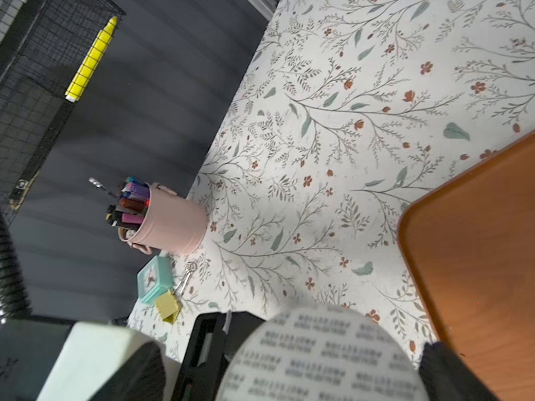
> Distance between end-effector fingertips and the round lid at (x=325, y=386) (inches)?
About 0.8 in straight-line.
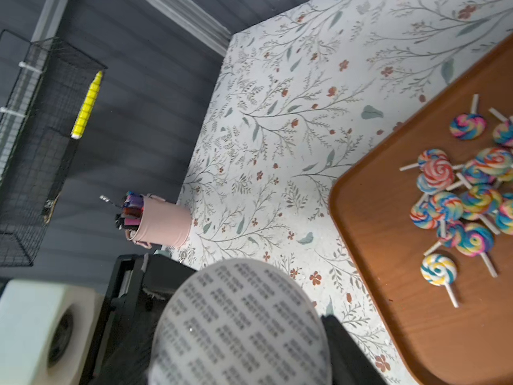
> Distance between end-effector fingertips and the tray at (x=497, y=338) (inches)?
About 9.4 in straight-line.
